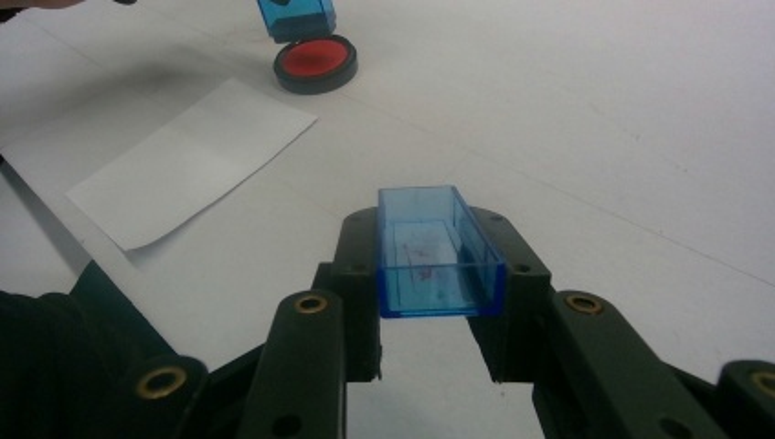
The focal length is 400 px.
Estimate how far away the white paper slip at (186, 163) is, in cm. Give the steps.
Actual size ≈ 14.7 cm
Edges: (99, 225), (276, 102)
Size in pixels = √((276 − 99)² + (225 − 102)²) = 216 px
Distance from the camera = focal length × actual size / size in pixels = 400 × 14.7 / 216 = 27.2 cm
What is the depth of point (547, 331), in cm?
7.2
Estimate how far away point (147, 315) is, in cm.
20.7
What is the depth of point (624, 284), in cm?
19.6
